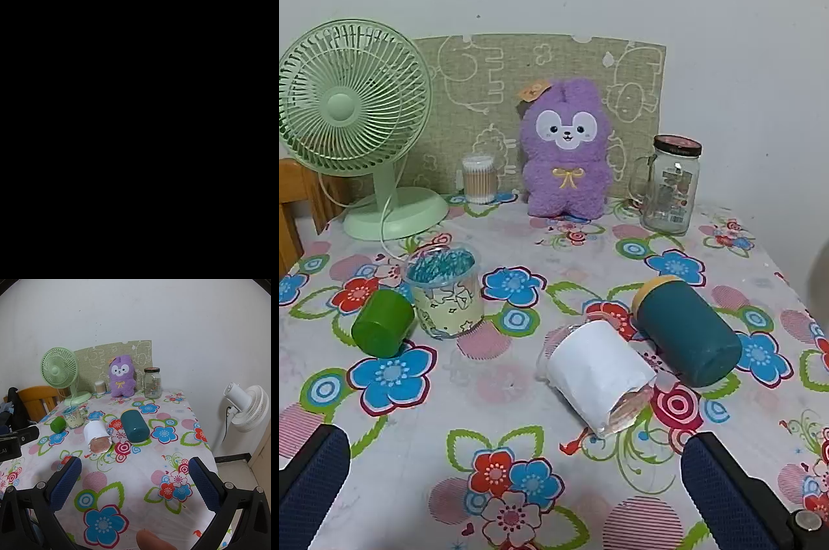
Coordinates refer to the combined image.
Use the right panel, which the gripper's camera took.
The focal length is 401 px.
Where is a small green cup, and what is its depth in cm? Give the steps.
Position in the image: (382, 324)
Edges: (360, 309), (407, 336)
Size in pixels = √((407 - 360)² + (336 - 309)²) = 54 px
True size ≈ 5.1 cm
Distance = focal length · true size / size in pixels = 401 · 5.1 / 54 = 37.9 cm
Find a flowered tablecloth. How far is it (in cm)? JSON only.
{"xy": [509, 394], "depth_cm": 33.8}
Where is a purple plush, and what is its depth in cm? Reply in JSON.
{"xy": [564, 154], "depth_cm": 54.8}
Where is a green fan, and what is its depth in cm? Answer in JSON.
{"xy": [359, 128], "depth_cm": 42.5}
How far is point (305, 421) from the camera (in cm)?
31.0
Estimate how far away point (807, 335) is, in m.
0.382
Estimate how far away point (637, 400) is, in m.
0.298
